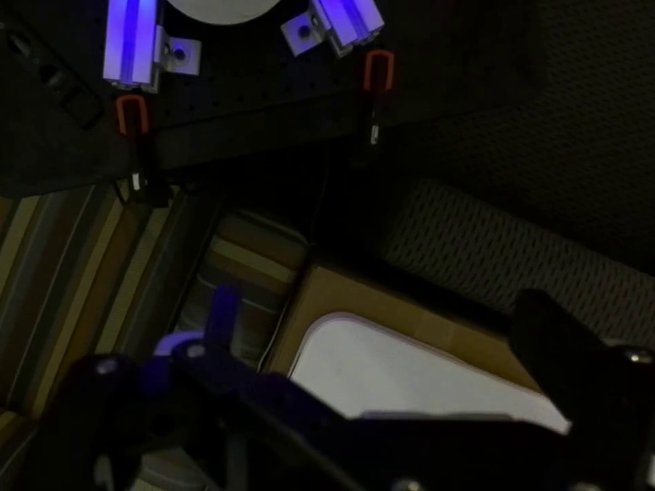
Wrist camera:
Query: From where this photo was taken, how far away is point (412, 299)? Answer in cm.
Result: about 65.5 cm
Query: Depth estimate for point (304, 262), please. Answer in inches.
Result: about 26.5 in
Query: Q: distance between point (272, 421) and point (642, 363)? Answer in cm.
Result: about 8.7 cm
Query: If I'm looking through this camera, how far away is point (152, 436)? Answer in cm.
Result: about 11.0 cm
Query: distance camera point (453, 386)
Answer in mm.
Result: about 627 mm
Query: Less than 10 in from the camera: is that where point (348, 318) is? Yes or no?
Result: no
